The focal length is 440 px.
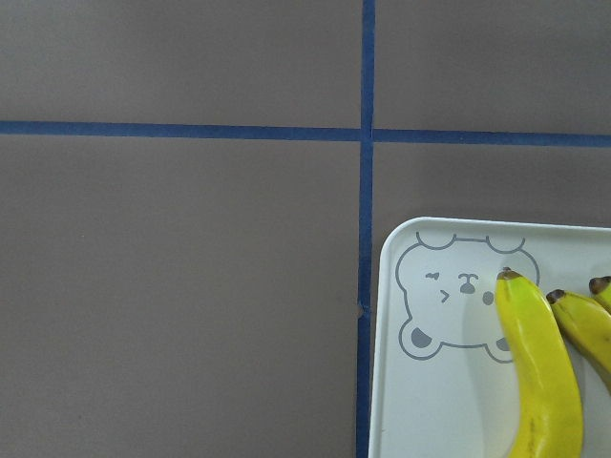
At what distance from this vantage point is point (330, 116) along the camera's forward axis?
0.341 m

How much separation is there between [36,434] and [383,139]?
34.6 centimetres

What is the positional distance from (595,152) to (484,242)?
0.115m

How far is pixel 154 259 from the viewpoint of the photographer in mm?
336

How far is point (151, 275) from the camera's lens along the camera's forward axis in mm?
336

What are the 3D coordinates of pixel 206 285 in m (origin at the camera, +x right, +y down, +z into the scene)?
(-0.076, 0.041, 0.338)

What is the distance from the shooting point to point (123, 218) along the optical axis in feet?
1.100

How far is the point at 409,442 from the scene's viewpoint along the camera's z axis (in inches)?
13.44

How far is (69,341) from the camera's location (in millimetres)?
334

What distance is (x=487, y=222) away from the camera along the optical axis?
0.340 metres

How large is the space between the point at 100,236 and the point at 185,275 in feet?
0.230

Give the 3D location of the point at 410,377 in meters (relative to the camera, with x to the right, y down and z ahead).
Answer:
(0.080, 0.113, 0.343)

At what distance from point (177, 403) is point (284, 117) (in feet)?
0.763

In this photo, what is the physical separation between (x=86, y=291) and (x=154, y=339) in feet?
0.204

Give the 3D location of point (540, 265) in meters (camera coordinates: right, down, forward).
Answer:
(0.184, 0.027, 0.348)

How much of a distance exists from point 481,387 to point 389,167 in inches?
7.34

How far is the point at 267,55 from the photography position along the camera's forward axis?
339 mm

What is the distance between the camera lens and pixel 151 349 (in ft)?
1.105
